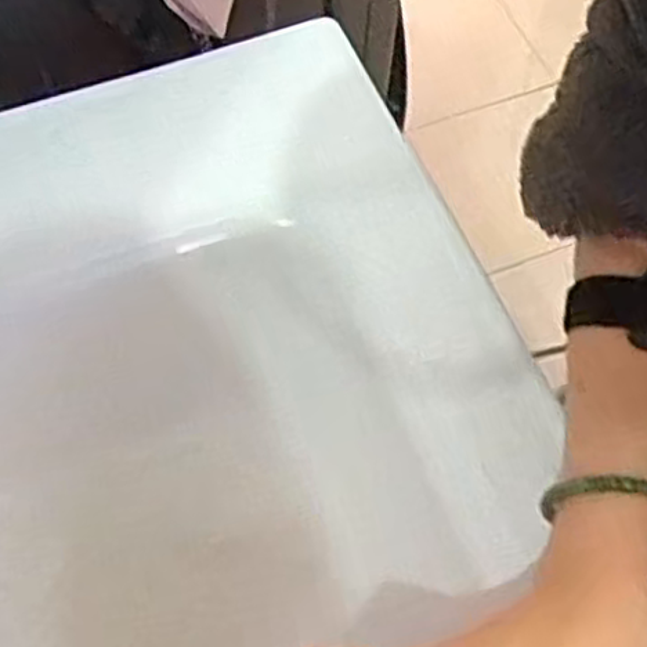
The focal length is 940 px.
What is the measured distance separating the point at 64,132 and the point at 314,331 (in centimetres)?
19.9

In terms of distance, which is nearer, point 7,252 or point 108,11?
point 7,252

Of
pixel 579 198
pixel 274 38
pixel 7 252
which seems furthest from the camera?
pixel 274 38

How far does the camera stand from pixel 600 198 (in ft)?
1.140

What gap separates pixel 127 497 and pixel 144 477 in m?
0.014

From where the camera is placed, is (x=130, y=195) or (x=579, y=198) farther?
(x=130, y=195)

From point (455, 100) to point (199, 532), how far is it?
138.1 cm

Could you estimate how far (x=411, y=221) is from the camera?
551 mm

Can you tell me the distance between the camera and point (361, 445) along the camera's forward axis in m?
0.584

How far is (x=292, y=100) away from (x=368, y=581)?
29.3cm

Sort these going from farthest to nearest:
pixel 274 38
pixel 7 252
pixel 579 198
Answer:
pixel 274 38, pixel 7 252, pixel 579 198

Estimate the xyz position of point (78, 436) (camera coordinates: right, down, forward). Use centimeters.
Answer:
(-14.4, 6.5, 55.8)

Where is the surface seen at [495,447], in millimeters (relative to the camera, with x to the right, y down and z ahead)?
(91, 65, 509)

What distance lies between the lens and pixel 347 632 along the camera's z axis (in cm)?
56.0

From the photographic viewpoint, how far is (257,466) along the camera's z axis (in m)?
0.581

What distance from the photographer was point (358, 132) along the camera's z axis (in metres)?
0.561

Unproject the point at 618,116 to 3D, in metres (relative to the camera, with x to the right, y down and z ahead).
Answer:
(0.108, -0.076, 0.337)

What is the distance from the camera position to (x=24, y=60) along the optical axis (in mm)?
633

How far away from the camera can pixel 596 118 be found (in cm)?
34.4

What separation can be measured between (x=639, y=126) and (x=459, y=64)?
150.7 cm

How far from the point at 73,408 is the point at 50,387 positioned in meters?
0.019

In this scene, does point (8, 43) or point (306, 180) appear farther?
point (8, 43)

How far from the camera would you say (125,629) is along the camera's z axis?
0.549m
